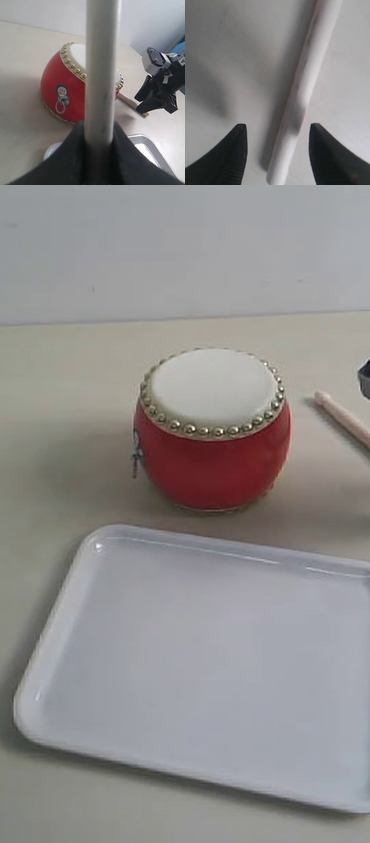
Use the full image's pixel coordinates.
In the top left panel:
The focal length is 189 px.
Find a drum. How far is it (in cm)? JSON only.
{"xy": [67, 92], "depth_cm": 28.5}
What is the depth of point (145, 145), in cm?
40.7
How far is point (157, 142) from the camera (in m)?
0.449
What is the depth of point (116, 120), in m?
0.424
